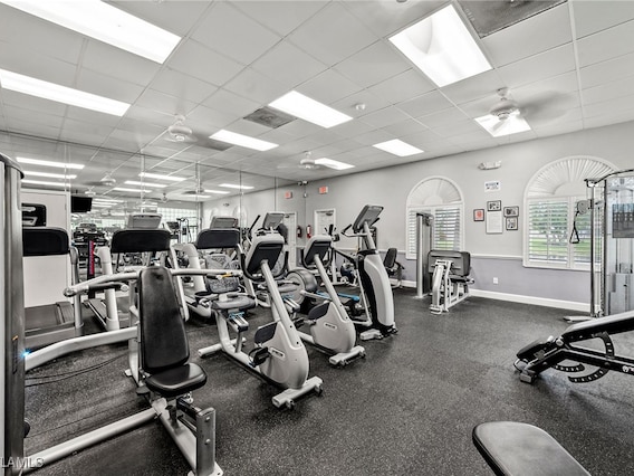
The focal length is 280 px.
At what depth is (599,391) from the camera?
7.71ft

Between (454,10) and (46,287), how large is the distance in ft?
19.4

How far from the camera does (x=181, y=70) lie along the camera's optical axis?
311 cm

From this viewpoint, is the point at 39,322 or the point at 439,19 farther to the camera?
the point at 39,322

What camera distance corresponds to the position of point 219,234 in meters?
3.29

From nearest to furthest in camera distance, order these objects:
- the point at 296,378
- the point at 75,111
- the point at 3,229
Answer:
1. the point at 3,229
2. the point at 296,378
3. the point at 75,111

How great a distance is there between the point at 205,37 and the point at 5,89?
9.64 ft

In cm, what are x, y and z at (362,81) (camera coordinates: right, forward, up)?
(53, 330, 183)

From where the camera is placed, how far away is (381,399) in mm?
2276

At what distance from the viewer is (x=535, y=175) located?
16.7ft

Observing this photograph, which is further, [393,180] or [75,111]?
[393,180]

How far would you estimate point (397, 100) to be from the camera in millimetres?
3753

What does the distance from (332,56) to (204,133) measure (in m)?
3.07

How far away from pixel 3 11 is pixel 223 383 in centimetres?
348

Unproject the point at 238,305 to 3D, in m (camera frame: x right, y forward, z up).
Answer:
(-0.74, 2.71, -0.64)

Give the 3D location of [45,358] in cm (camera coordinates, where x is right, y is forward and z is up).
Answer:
(-152, 163, -67)

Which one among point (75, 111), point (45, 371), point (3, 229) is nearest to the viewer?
point (3, 229)

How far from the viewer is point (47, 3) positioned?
226 cm

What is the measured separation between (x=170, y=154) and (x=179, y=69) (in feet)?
12.6

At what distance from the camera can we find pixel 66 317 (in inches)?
142

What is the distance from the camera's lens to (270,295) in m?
2.42

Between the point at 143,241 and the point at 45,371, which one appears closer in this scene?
the point at 143,241

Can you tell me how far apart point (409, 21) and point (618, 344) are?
4265 millimetres
